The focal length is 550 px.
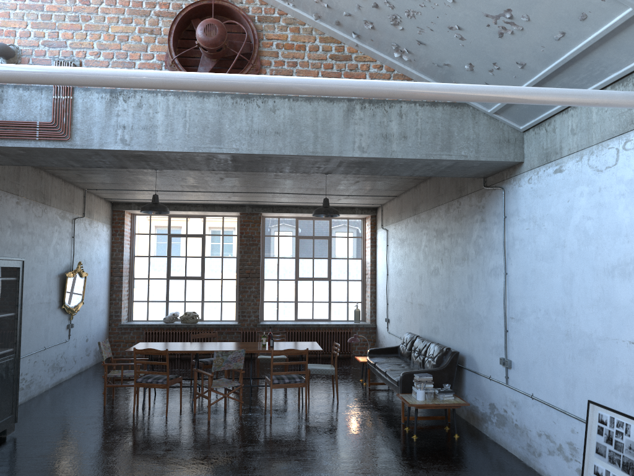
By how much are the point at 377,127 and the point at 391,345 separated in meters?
7.56

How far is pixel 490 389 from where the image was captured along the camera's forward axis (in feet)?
23.6

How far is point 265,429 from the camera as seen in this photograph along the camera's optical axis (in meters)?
7.47

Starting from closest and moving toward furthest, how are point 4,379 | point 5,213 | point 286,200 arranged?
point 4,379 → point 5,213 → point 286,200

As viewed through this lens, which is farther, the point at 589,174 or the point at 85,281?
the point at 85,281

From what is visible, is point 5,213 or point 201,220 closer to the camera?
point 5,213

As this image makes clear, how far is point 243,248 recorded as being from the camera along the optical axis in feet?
46.8

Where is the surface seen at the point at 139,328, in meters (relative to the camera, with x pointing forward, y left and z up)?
(13.87, 4.48, -2.29)

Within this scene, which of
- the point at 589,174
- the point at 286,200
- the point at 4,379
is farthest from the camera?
the point at 286,200

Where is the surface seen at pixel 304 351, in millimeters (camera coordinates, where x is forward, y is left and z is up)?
(8322, 192, -1722)

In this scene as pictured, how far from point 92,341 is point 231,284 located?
3.85m

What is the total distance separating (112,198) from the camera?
13.1m

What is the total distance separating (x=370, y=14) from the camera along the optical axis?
554 centimetres

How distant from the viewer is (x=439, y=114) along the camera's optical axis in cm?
628

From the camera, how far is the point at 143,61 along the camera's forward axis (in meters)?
6.09

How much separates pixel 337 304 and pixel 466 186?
302 inches

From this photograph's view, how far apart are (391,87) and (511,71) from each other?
2.95m

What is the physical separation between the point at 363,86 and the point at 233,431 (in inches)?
226

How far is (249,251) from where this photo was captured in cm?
1426

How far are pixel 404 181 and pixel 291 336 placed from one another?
18.6 feet

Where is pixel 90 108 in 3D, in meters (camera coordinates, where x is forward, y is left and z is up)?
(5.90, 2.44, 1.39)

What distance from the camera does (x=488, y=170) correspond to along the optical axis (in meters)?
6.90
